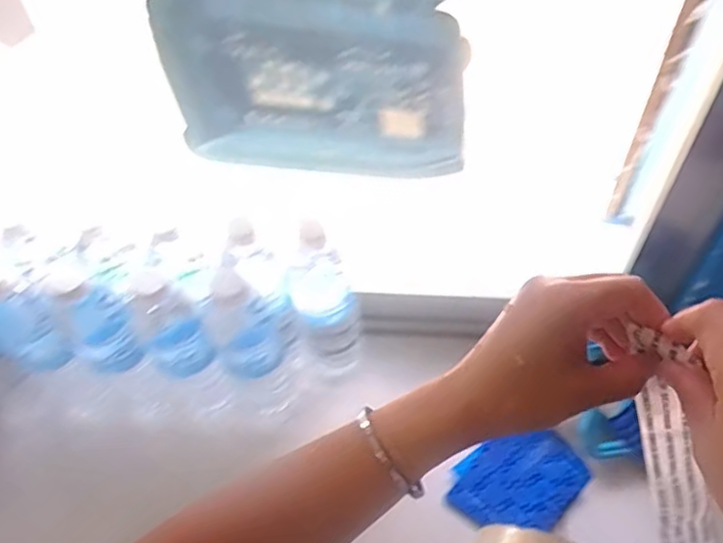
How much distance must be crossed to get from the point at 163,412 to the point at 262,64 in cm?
37.9

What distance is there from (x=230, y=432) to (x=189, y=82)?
38.0 cm

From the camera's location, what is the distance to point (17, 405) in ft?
2.245

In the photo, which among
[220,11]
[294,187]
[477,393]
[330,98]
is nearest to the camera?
[477,393]

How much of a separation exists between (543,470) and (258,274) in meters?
0.333

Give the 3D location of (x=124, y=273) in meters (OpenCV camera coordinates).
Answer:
(-0.238, 0.007, 0.702)

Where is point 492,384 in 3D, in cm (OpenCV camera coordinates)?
(6.7, 5.7, 32.0)

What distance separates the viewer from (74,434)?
0.699 m

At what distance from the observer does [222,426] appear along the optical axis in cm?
71.7

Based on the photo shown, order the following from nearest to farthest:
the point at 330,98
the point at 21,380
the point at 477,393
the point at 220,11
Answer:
the point at 477,393 → the point at 220,11 → the point at 330,98 → the point at 21,380

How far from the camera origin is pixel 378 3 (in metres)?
0.451

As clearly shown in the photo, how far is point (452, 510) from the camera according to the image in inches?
23.82

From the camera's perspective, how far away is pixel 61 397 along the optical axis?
2.226 feet

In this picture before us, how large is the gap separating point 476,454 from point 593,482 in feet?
0.400

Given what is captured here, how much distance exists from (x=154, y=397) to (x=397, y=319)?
0.265 meters

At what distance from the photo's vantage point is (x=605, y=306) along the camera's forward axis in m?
0.310

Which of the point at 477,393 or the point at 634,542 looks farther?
the point at 634,542

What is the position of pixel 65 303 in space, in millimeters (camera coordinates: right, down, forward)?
(-244, 31, 577)

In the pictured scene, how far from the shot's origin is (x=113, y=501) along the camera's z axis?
2.404ft

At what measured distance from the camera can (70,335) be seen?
61.5 centimetres

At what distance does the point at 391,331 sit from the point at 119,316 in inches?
11.04

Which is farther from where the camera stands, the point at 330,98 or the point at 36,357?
the point at 36,357

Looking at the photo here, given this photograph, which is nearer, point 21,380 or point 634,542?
point 634,542
